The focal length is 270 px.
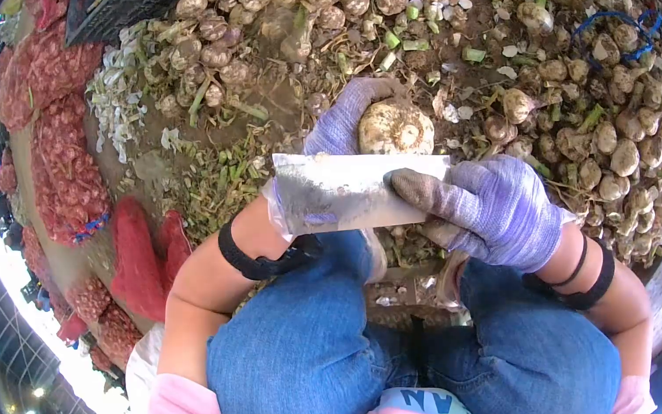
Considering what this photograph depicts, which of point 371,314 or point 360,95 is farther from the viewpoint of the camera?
point 371,314

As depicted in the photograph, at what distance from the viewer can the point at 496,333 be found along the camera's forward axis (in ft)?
0.655

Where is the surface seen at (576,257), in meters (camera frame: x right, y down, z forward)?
(0.205, 0.045, 0.154)

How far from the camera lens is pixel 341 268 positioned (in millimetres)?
338

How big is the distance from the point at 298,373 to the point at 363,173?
0.136 m

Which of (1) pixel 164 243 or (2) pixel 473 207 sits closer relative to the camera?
(2) pixel 473 207

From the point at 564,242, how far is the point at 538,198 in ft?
0.170

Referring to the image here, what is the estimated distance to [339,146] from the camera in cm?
18.3

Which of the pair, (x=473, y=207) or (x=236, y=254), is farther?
(x=236, y=254)

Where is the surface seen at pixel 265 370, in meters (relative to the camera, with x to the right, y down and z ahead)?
(-0.044, 0.102, 0.144)

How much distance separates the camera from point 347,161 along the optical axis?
0.168 metres

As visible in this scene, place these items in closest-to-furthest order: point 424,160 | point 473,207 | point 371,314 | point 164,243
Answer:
point 473,207, point 424,160, point 371,314, point 164,243

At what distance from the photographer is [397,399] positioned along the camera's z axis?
0.173 meters

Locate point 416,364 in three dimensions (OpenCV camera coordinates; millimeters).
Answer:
(116, 228, 325)

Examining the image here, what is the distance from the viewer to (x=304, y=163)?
16.1 centimetres

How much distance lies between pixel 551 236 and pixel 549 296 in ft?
0.283

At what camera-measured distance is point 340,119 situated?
18.1 centimetres

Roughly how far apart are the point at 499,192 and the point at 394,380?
29.1 cm

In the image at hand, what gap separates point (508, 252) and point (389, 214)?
0.097 m

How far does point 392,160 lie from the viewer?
175 mm

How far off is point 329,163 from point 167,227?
74.0cm

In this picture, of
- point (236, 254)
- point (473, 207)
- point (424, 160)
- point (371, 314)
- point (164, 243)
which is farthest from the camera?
point (164, 243)

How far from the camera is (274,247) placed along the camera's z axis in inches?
9.61
